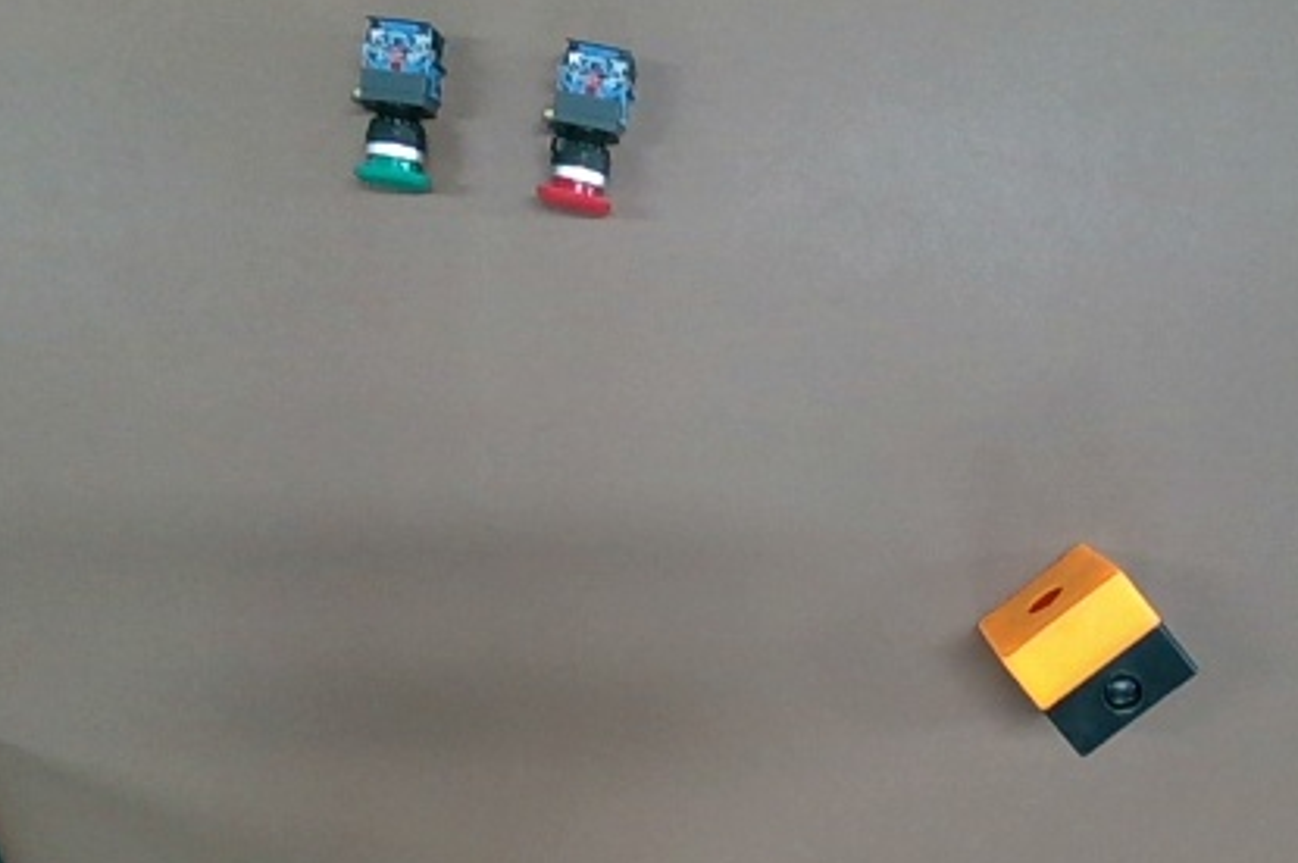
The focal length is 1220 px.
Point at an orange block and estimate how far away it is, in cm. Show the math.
Pixel: (1077, 617)
Edges: (1008, 670), (1127, 578)
Size in the image = sqrt((1127 - 1008)^2 + (670 - 578)^2) = 150 px
Actual size: about 7.2 cm
Distance = focal length * actual size / size in the image = 1220 * 7.2 / 150 = 58.6 cm
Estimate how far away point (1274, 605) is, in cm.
65.3
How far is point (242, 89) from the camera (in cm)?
62.4
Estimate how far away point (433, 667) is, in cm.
67.7
